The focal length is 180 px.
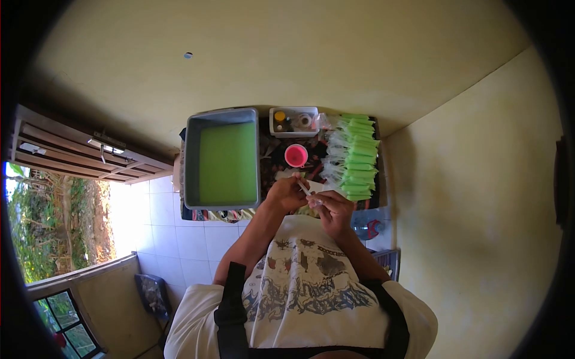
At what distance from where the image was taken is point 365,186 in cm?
74.8

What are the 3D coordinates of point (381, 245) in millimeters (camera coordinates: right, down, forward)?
(720, 495, 1239)

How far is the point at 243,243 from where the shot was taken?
0.400 metres

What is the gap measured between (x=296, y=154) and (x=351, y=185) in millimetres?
269

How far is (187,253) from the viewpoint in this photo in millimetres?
1419

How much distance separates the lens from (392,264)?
1.092 m

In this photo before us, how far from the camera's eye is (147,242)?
138.2 cm

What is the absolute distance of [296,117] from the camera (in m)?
0.774

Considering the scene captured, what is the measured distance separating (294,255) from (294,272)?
2.38 inches

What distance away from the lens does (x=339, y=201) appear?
0.400 metres

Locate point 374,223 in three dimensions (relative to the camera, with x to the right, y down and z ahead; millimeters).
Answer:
(533, 263, 1040)

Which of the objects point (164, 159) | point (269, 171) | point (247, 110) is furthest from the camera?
point (164, 159)

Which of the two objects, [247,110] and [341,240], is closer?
[341,240]

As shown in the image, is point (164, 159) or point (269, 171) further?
point (164, 159)

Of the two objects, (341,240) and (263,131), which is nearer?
(341,240)

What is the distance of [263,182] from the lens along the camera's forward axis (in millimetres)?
764

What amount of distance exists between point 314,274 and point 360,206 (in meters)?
0.560

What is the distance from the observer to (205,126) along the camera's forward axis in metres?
0.741

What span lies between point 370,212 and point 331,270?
1.128m

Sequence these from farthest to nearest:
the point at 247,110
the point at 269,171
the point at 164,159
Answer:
the point at 164,159 > the point at 269,171 > the point at 247,110

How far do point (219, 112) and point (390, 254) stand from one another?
140.3 cm

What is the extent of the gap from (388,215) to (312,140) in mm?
847

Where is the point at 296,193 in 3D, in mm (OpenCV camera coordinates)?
(23, 34, 514)
